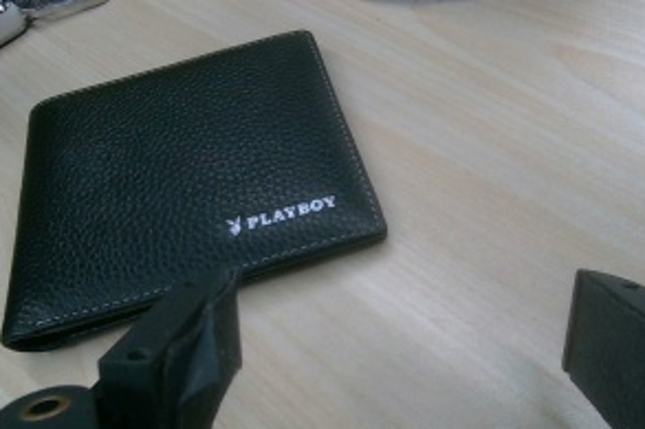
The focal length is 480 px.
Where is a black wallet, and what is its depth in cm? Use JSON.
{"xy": [194, 170], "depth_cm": 15.6}
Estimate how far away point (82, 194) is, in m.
0.16
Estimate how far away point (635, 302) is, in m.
0.08
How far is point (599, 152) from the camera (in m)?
0.15
